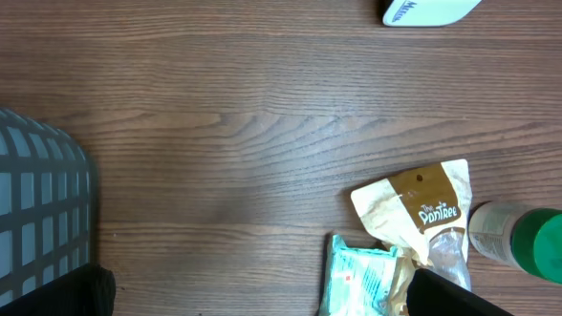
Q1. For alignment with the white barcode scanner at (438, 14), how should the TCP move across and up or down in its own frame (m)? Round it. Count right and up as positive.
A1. (0.19, 0.08)

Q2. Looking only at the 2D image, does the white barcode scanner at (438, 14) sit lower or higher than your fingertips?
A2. higher

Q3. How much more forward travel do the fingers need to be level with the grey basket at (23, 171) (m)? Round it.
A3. 0.11

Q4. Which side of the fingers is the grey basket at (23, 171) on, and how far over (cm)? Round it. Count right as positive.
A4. -15

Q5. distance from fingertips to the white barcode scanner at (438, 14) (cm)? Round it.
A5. 35

